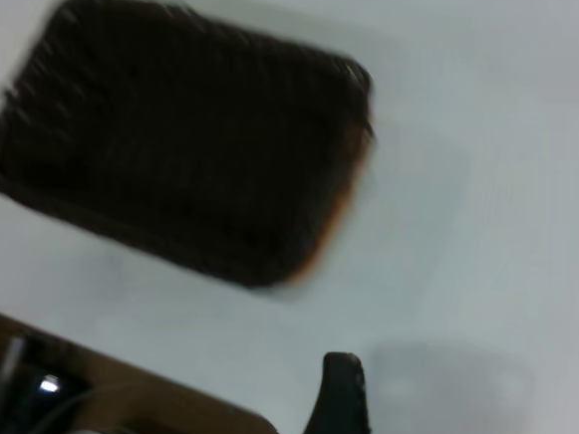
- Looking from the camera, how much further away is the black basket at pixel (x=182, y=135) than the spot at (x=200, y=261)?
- 5.4 inches
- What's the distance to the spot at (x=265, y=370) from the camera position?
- 22.5 inches
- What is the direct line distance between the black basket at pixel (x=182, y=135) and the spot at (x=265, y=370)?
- 9.6 inches
